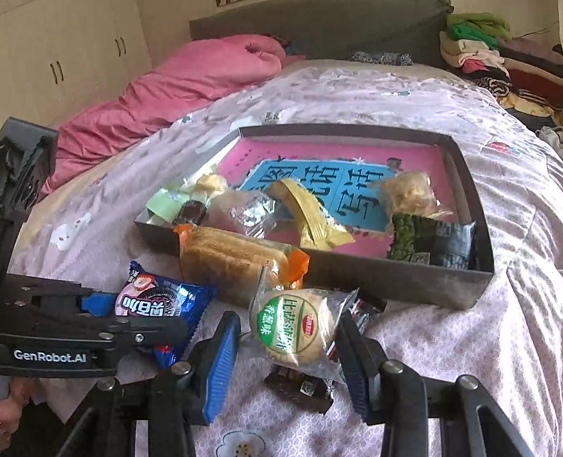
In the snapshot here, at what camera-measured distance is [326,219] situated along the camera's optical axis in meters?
0.187

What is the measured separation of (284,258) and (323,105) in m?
0.468

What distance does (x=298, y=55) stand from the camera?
1697 millimetres

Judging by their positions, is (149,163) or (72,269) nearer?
(72,269)

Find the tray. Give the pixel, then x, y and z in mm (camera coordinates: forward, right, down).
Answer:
[398,285], at (150, 73, 35)

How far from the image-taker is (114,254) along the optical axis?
237 millimetres

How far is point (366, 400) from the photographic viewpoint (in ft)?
0.205

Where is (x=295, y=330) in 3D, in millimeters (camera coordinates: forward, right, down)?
(98, 6, 40)

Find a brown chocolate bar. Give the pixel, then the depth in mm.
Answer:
[300, 387], 128 mm

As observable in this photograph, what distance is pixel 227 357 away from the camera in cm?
9.0

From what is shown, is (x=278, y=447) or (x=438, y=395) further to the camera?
(x=278, y=447)

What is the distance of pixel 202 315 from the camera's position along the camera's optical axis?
0.557ft

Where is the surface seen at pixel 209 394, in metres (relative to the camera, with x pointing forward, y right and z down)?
(0.066, -0.023, 0.050)

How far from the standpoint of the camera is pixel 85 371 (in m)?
0.075

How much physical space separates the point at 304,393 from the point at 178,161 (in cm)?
36.7

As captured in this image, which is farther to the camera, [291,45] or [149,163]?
[291,45]

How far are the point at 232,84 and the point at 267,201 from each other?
0.768 m

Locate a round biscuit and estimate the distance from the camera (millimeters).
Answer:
[291,327], 99 millimeters

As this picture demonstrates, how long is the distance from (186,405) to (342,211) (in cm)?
19.8

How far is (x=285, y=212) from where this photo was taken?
0.216 metres

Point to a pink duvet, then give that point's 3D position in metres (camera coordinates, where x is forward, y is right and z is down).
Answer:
(185,76), at (0.653, -0.289, -0.463)
